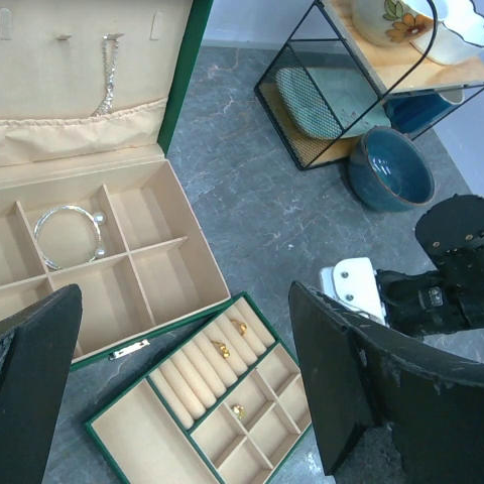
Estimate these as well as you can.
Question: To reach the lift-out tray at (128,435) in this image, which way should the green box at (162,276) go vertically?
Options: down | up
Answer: down

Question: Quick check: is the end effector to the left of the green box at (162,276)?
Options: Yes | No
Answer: No

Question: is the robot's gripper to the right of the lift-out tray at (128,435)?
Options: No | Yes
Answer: Yes

